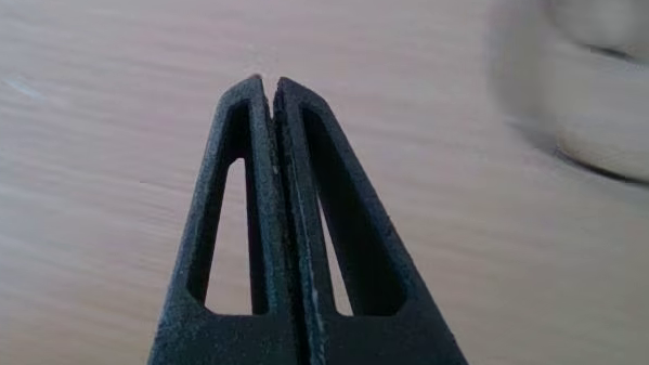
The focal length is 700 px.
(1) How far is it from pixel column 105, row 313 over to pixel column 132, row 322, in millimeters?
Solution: They're about 16 mm apart.
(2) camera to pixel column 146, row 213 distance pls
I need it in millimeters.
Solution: Its depth is about 376 mm.
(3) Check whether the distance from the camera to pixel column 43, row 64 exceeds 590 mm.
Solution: No
